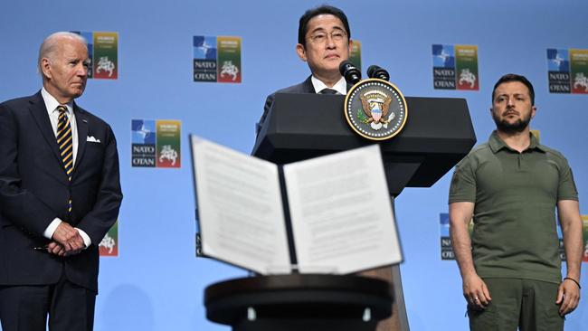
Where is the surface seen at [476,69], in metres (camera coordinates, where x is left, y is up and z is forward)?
(-1.00, 0.53, 9.53)

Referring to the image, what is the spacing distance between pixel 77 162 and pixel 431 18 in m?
3.99

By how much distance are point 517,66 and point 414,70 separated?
0.62 m

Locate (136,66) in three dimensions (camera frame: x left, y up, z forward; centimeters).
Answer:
(82, 51, 895)

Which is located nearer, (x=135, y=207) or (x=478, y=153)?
(x=478, y=153)

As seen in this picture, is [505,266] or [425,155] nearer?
[425,155]

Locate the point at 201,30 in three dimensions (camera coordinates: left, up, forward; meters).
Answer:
(0.49, 0.71, 9.09)

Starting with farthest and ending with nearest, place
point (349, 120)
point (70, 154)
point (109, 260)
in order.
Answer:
point (109, 260) > point (70, 154) > point (349, 120)

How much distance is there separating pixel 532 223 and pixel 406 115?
1.96 metres

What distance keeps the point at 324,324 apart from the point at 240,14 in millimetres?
6355

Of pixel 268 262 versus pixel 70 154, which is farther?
pixel 70 154

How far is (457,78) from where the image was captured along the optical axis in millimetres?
9453

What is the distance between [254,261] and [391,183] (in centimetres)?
190

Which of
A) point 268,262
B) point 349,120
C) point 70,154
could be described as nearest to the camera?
point 268,262

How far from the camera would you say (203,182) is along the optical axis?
2.96 m

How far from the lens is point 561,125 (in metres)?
9.68

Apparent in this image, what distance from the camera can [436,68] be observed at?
9.48 metres

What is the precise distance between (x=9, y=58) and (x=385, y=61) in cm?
206

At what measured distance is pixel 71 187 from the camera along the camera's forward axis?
19.5 ft

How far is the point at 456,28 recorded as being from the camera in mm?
9602

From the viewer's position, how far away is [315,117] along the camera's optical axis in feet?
15.0

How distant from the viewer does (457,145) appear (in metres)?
4.68

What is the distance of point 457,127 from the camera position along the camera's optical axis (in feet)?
15.5
